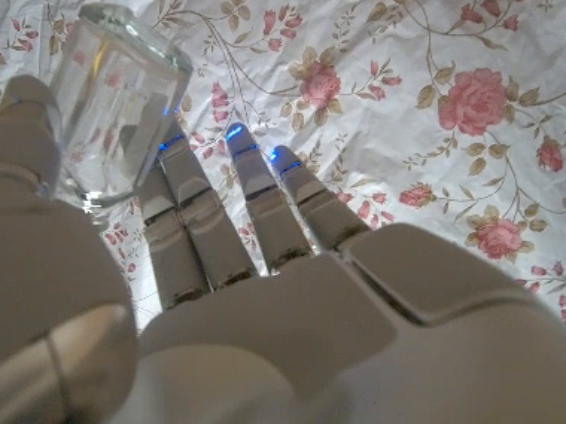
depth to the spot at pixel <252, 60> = 47.7 centimeters.
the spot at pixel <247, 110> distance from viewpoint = 50.2 centimeters.
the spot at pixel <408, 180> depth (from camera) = 51.9 centimeters.
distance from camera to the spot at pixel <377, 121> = 49.4 centimeters.
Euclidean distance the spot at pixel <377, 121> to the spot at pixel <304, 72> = 12.1 centimeters.
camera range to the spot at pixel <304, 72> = 47.9 centimeters.
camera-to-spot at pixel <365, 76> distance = 47.9 centimeters.
